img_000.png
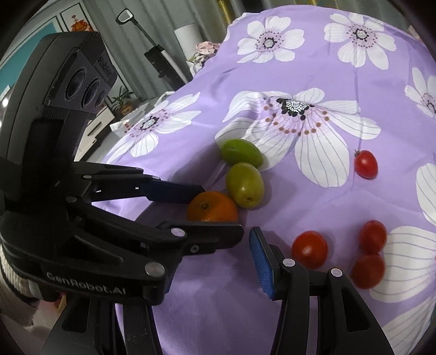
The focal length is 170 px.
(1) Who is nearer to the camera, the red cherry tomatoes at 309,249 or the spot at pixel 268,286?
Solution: The spot at pixel 268,286
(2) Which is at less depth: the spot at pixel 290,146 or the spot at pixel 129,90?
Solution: The spot at pixel 290,146
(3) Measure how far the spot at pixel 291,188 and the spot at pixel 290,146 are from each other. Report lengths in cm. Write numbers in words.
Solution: Six centimetres
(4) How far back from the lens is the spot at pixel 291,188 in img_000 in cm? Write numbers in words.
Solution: Fifteen centimetres
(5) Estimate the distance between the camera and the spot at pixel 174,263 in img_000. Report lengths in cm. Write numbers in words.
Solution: Six centimetres
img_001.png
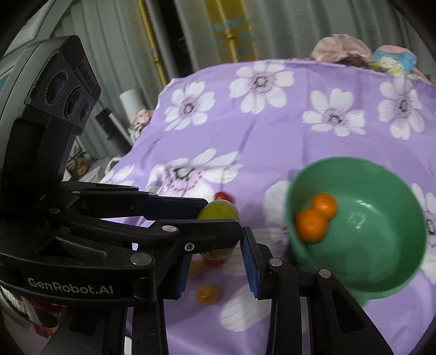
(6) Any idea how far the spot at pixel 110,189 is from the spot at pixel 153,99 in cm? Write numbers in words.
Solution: One hundred thirty-five centimetres
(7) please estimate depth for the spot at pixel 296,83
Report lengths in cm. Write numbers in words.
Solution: Forty-seven centimetres
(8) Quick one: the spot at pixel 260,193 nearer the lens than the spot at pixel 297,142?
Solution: Yes
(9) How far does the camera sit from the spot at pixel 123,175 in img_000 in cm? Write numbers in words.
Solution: Twelve centimetres
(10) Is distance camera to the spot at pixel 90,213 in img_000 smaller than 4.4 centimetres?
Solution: No
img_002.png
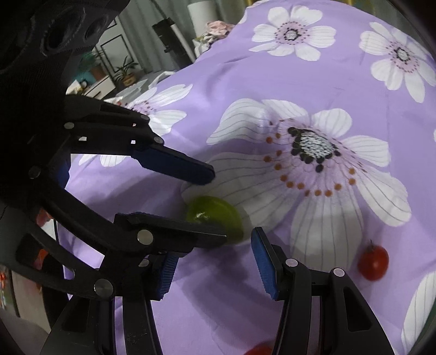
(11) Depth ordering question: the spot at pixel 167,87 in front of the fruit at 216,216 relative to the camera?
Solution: No
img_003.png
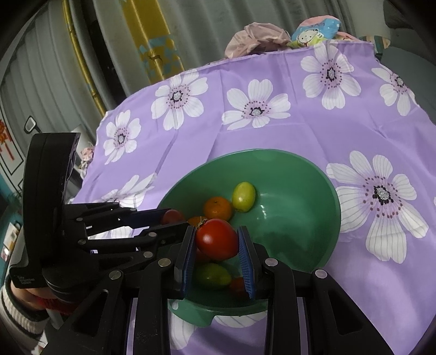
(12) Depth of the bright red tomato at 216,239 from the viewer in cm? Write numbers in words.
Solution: Ten centimetres
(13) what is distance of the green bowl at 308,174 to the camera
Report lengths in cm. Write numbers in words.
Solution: Eighteen centimetres
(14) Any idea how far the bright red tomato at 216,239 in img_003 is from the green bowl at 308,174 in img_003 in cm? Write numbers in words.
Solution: Fourteen centimetres
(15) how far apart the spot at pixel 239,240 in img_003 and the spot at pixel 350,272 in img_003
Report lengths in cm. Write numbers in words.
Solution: Sixteen centimetres
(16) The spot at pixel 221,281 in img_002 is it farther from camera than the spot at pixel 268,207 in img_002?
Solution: No
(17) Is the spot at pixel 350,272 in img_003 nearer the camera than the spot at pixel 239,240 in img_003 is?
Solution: No
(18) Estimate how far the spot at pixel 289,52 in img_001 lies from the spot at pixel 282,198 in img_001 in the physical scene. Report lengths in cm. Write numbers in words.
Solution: One hundred centimetres
